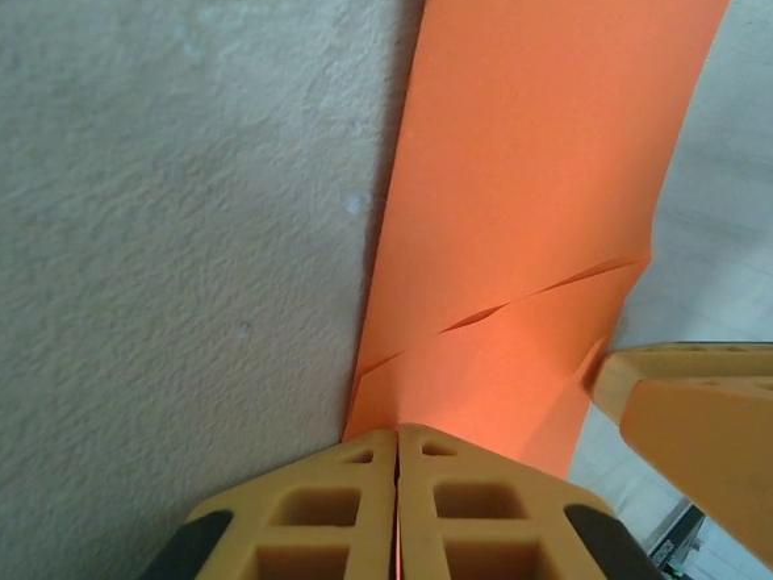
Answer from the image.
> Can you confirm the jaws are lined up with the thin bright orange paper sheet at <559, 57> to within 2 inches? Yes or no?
no
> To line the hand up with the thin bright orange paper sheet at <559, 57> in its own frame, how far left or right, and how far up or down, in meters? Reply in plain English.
To line the gripper up with the thin bright orange paper sheet at <559, 57> in its own frame, it should move 0.027 meters right and 0.065 meters up.
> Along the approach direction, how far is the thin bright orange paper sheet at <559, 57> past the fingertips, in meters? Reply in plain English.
The approach depth from the fingertips to the thin bright orange paper sheet at <559, 57> is about 0.022 meters.
